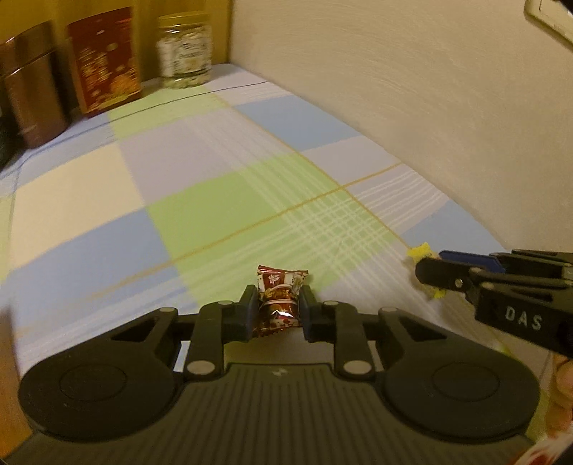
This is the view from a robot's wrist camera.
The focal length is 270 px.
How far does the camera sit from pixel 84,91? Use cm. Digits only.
29.5
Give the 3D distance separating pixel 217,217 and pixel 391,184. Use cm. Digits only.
19.3
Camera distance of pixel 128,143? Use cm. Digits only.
28.9
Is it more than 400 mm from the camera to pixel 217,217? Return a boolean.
false
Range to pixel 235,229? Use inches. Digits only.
8.6
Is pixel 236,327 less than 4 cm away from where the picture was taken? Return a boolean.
false
